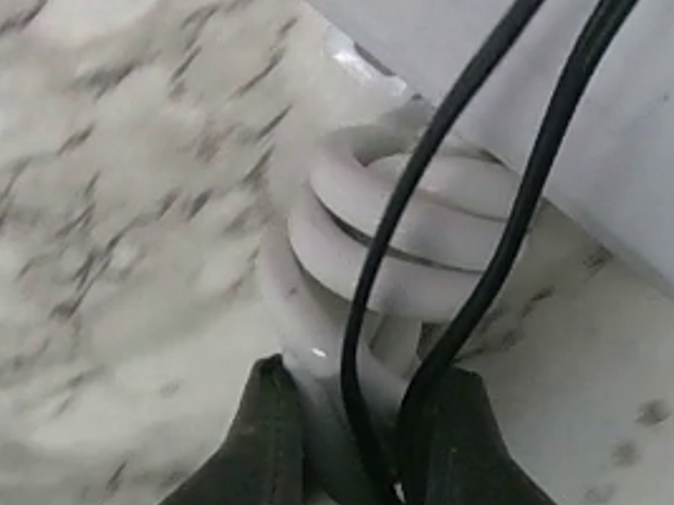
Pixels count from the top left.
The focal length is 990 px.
As for the surface at (127,357) and the surface at (445,382), the farther away is the surface at (127,357).
The Euclidean distance from the surface at (127,357) to the surface at (445,382) measures 61 millimeters.
Along the camera's viewing axis, the surface at (597,59) is 96 millimeters out.
The direct distance between the surface at (531,390) and the surface at (289,349) works out to 43 millimeters.
In terms of distance to the camera, between the surface at (531,390) and the surface at (289,349) the larger belongs to the surface at (531,390).
Comparing the surface at (382,339) and the surface at (248,253), the smaller distance from the camera belongs to the surface at (382,339).
From the surface at (382,339) to the surface at (248,253) it is 40 millimeters.
